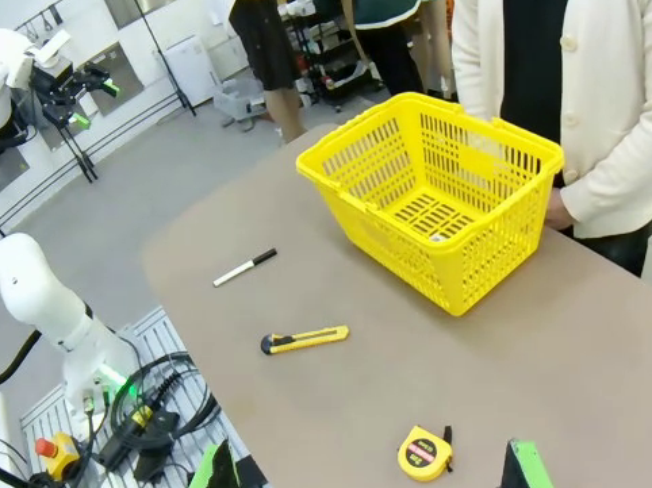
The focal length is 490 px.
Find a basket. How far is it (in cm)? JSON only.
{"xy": [437, 189], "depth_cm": 89.9}
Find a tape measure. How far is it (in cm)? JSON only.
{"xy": [425, 453], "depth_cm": 57.4}
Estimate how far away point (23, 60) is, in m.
0.651
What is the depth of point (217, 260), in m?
0.960
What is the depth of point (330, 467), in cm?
61.9
